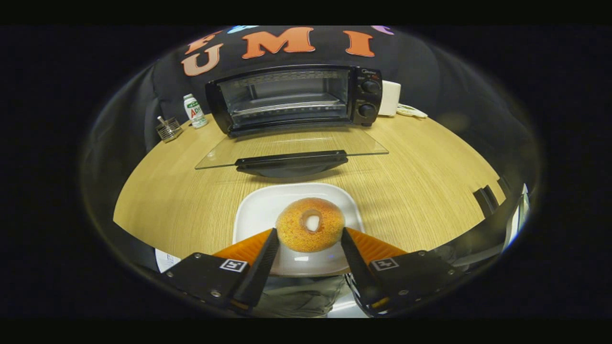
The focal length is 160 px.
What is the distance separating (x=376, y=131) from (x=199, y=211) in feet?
1.348

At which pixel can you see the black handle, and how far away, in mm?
(291, 162), 191 mm

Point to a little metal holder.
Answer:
(168, 129)

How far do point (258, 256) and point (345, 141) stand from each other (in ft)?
0.905

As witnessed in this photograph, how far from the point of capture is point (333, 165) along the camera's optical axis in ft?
0.661

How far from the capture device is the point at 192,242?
14.4 cm

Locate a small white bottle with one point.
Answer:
(195, 111)

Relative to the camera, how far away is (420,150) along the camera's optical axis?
11.26 inches

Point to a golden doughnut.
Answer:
(310, 224)

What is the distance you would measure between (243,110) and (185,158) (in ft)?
0.673

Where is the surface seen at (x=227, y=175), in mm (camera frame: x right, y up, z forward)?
(-141, 6, 240)

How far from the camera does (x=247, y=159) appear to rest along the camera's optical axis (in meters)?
0.187

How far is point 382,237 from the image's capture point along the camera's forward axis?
158 mm

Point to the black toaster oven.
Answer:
[293, 98]

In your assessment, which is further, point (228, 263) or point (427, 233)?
point (427, 233)

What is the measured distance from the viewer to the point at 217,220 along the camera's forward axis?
174mm

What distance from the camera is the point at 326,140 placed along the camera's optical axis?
305 millimetres

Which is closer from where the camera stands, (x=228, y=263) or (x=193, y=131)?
(x=228, y=263)

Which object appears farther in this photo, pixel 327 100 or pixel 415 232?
pixel 327 100

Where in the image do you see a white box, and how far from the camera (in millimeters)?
[389, 98], 364 millimeters

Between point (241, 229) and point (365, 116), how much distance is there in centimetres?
33.9

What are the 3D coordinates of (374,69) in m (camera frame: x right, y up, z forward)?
(0.125, 0.243, 0.207)

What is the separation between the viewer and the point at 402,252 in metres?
0.085
